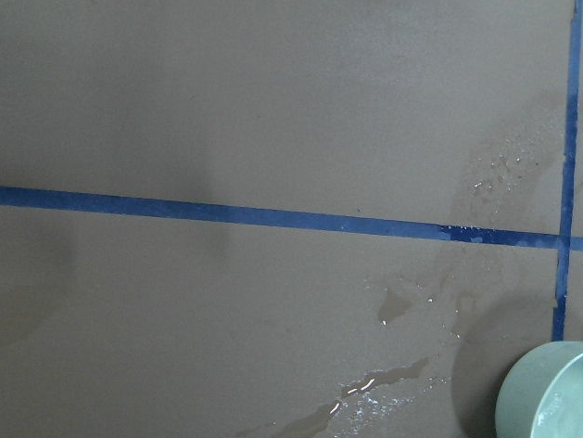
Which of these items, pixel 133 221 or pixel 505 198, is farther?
pixel 505 198

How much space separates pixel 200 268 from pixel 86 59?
127 mm

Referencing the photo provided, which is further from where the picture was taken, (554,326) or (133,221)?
(554,326)

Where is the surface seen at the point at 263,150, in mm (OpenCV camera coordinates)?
(-16, -40, 252)

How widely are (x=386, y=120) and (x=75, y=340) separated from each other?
219mm

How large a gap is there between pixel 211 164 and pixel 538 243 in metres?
0.229

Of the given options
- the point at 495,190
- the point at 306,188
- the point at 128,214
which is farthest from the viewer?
the point at 495,190

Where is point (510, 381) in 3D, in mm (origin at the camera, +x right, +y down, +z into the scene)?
(144, 107, 283)

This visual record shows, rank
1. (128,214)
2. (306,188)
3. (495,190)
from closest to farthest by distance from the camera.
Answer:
(128,214)
(306,188)
(495,190)

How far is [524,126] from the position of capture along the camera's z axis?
0.968 ft

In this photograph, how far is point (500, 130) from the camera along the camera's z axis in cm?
29.0

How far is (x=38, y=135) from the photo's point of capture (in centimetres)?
22.4

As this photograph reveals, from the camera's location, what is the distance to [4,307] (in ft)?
0.724

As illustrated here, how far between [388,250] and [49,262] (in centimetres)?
19.4

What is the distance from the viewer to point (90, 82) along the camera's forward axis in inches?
9.05

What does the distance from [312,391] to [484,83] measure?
0.747ft

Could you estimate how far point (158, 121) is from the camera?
23.8 cm

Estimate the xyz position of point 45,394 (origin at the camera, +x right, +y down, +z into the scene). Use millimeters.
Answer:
(-130, 93, 226)

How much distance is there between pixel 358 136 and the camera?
266 mm

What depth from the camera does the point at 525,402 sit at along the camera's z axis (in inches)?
10.29

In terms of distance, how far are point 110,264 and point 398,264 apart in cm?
17.0

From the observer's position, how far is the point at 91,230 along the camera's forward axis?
0.231 metres

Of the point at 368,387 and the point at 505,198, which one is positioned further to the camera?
the point at 505,198
